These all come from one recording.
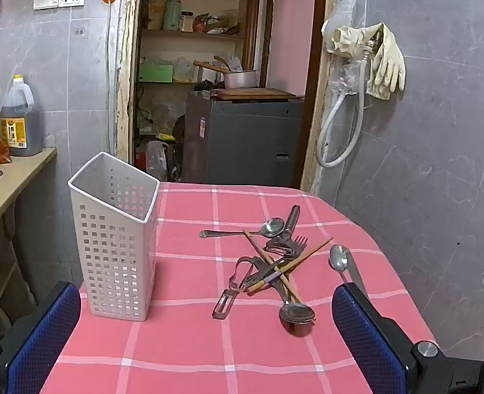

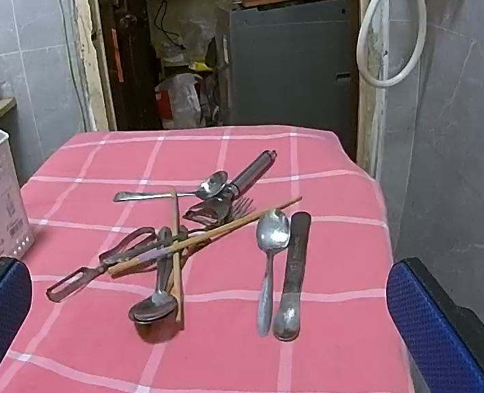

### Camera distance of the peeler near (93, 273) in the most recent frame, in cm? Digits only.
39.5

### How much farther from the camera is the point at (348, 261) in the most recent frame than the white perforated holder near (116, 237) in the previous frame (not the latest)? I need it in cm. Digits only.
12.4

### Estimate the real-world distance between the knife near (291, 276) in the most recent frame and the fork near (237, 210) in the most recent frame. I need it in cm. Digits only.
13.4

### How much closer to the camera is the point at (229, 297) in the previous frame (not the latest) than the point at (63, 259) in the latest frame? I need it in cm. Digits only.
5.8

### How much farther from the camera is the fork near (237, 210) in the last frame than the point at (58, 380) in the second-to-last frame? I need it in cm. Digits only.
28.4

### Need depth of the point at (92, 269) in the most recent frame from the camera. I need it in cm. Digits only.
39.8

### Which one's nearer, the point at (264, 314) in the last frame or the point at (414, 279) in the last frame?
point at (414, 279) in the last frame

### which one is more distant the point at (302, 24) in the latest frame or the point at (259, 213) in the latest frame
point at (302, 24) in the latest frame

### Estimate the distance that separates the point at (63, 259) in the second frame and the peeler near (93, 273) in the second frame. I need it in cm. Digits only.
5.9

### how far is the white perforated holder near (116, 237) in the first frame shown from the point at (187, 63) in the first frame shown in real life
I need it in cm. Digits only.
208.0

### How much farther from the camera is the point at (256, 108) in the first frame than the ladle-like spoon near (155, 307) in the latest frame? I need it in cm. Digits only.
104.8

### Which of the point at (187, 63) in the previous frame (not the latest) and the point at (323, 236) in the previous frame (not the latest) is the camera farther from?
point at (187, 63) in the previous frame (not the latest)

